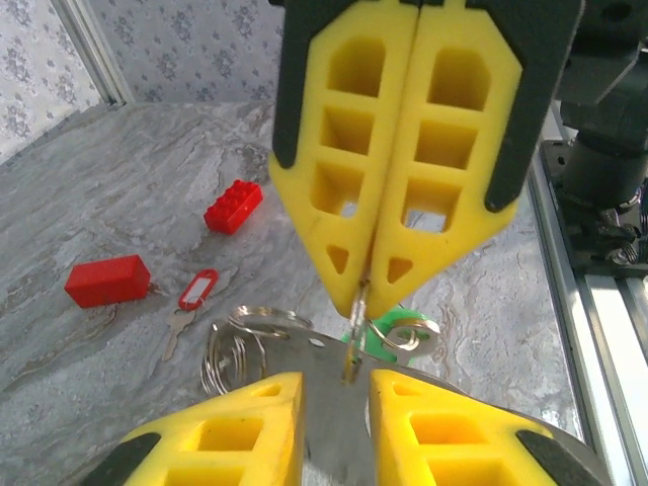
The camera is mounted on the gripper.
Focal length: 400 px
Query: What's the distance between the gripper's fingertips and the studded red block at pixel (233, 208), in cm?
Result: 34.0
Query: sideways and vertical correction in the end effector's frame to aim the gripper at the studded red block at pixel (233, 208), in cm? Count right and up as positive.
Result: [-10.4, -7.2]
